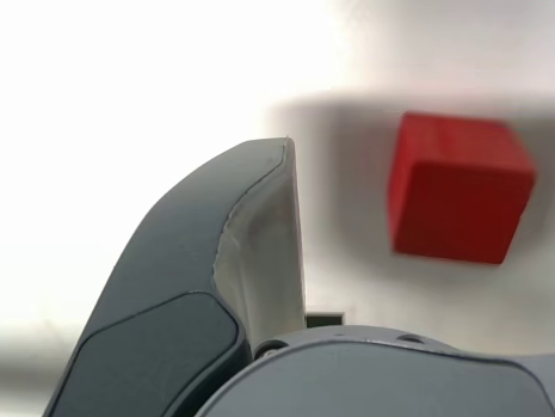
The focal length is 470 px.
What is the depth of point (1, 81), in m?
0.196
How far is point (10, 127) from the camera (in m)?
0.208
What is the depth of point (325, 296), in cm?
23.8
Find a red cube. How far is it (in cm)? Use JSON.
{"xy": [463, 176], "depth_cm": 15.0}
